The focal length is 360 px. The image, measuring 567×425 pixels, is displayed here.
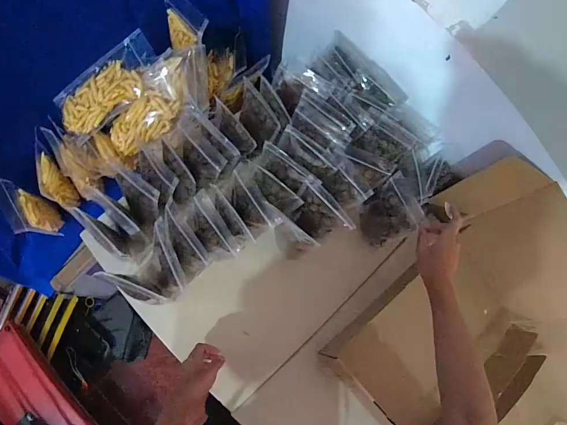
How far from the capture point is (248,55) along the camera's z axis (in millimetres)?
723

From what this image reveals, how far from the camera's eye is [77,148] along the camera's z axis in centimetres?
61.8

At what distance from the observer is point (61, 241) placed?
73.3 cm

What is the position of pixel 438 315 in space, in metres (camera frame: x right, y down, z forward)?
(0.206, 0.136, 0.425)

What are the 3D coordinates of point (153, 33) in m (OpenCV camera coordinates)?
(-0.261, -0.354, 0.603)

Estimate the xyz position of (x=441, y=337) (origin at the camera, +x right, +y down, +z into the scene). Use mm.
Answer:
(202, 159, 402)

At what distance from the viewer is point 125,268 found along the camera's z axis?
56.9cm

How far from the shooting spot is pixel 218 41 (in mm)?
701

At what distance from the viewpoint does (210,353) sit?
522 millimetres

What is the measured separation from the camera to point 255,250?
61.1 cm

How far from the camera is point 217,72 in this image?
2.412 ft

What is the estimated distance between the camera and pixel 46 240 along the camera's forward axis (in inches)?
28.54
